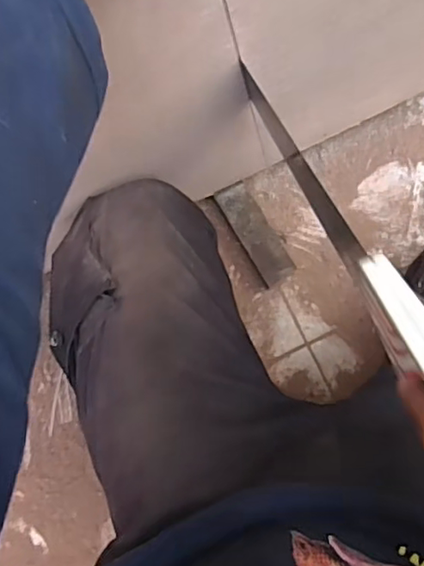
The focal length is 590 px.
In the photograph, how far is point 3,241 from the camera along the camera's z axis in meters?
0.255

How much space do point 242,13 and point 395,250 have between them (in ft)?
1.242

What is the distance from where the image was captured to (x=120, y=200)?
0.576 meters

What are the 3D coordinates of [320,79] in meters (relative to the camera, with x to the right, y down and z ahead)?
(0.113, -0.211, 0.593)

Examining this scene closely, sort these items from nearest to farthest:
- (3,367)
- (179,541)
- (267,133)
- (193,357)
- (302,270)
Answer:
(3,367), (179,541), (193,357), (267,133), (302,270)

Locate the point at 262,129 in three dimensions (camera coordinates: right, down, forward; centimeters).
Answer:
(5.5, -16.5, 62.1)

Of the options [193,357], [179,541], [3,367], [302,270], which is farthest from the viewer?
[302,270]

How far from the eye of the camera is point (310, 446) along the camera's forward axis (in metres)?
0.496

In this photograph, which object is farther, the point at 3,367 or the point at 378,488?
the point at 378,488

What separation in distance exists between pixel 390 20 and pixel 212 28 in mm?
201

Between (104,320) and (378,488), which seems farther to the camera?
(104,320)

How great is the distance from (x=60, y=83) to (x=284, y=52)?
0.290 metres

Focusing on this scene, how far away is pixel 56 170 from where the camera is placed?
11.89 inches

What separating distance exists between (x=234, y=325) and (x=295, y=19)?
28.1 centimetres

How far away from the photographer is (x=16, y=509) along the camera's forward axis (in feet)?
2.557

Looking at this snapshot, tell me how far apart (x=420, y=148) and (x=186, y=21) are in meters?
0.394

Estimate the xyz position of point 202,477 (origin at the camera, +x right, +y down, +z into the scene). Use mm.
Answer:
(-7, 154, 485)

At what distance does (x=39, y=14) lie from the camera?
0.931 ft

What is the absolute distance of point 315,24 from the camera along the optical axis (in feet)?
1.697

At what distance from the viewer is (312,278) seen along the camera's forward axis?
2.424 ft

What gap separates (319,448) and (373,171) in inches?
15.17

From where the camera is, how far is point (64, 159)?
12.41 inches

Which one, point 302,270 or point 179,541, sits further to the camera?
point 302,270
